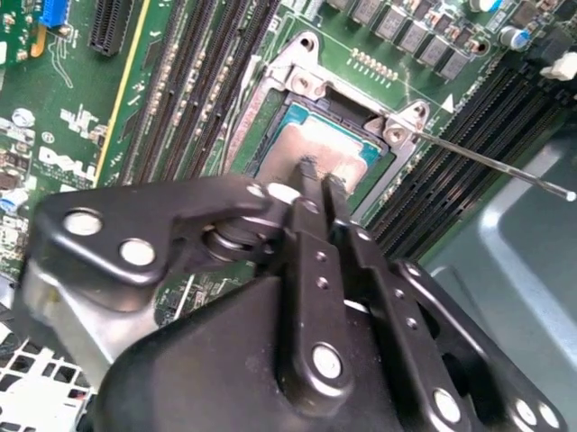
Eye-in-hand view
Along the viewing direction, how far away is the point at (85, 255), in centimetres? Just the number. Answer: 6.1
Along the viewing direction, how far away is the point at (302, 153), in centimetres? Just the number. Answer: 15.6
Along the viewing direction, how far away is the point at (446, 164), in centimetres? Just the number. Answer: 16.6
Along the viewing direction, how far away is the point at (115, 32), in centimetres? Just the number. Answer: 12.8
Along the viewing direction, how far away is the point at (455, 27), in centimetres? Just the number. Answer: 13.5
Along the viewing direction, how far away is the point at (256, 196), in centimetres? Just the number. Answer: 10.8
